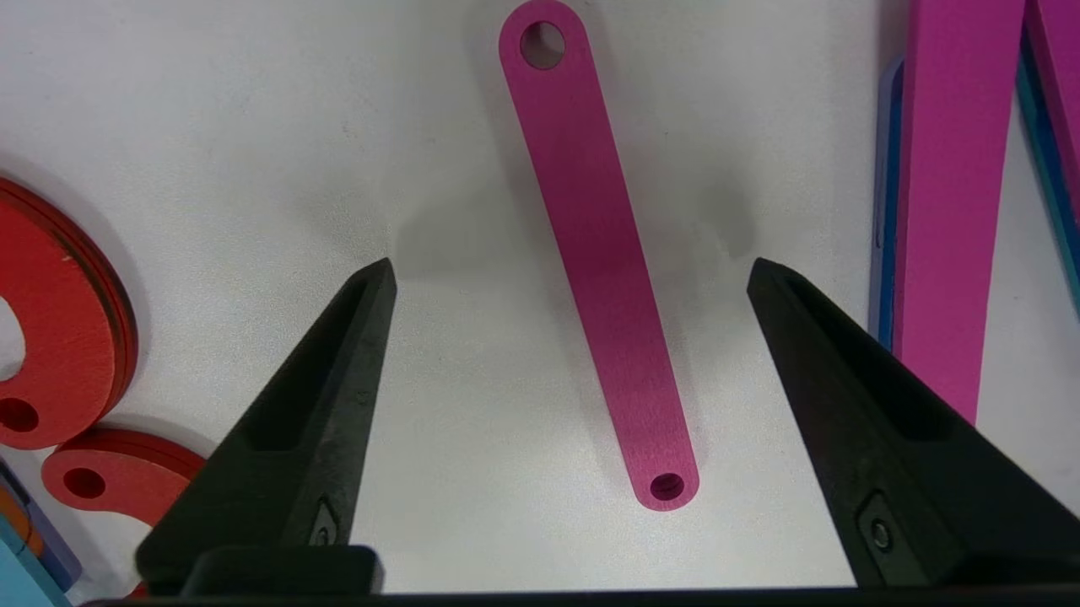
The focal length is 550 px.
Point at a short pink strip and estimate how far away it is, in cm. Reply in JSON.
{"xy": [598, 253], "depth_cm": 12.4}
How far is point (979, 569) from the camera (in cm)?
6.1
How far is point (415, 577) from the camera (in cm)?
16.3
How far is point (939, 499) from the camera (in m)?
0.07
